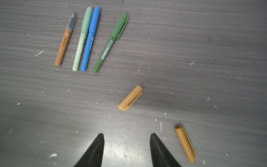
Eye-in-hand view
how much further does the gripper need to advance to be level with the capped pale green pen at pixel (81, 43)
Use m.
Approx. 0.160 m
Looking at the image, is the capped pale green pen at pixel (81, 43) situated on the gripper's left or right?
Left
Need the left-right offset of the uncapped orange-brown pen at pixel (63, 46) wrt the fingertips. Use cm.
14.0 cm to the left
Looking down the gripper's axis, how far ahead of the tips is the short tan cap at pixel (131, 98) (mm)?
Approx. 91 mm
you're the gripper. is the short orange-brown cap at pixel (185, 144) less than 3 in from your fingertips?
No
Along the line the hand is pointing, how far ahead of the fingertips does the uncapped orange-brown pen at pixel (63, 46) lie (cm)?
Approx. 16.3 cm
